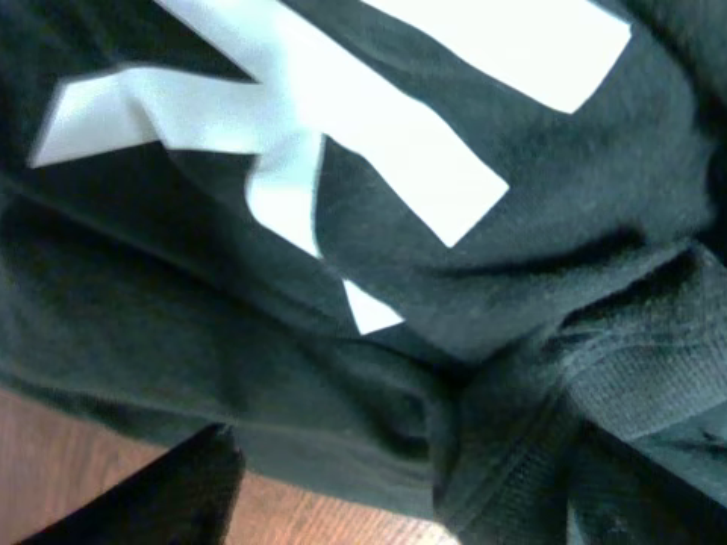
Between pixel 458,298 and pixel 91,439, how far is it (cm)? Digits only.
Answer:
15.9
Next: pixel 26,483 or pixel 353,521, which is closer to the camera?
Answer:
pixel 353,521
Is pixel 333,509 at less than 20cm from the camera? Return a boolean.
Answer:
True
